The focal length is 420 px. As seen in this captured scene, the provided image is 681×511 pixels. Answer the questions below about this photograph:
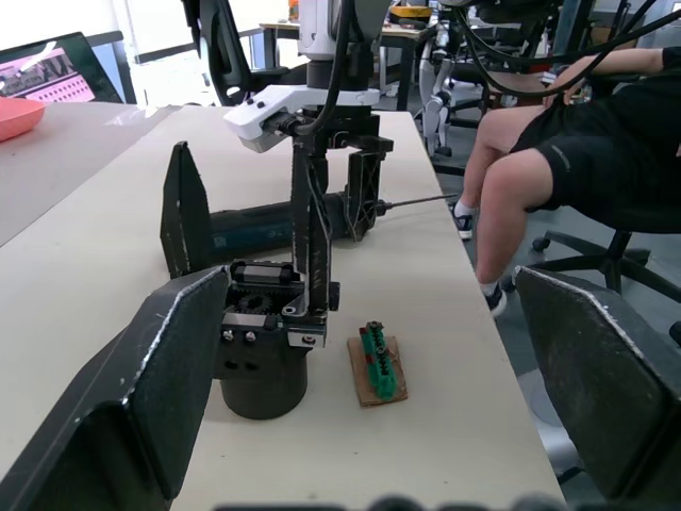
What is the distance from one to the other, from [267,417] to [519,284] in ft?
0.517

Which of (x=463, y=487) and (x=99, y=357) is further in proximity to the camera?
(x=463, y=487)

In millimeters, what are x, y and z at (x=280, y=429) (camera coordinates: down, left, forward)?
(89, 30, 212)

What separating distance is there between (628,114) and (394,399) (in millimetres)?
980

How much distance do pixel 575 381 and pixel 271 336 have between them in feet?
0.427

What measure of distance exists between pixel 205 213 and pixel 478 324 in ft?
0.609

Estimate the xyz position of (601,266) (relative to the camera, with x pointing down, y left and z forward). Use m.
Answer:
(0.041, -0.805, 1.289)

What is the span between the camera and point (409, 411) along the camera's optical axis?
0.725 feet

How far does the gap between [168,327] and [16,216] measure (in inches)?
16.61

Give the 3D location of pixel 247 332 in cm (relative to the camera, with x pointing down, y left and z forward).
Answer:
(3.4, 4.0, 18.3)

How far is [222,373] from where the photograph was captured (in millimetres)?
191

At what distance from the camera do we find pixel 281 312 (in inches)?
7.91

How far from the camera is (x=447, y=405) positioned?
0.736 ft

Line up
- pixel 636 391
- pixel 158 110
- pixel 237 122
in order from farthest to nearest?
pixel 158 110
pixel 237 122
pixel 636 391

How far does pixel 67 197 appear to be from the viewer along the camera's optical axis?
42.3 centimetres

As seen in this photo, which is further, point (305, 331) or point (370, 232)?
point (370, 232)

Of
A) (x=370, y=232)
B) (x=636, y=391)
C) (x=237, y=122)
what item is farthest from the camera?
(x=370, y=232)

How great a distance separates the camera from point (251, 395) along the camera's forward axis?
207 millimetres

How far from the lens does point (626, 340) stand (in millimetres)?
65

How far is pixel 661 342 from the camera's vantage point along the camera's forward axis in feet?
0.213

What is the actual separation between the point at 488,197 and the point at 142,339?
3.180 ft

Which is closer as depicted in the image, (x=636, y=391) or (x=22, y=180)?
(x=636, y=391)

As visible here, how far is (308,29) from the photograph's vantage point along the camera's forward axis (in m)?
0.281
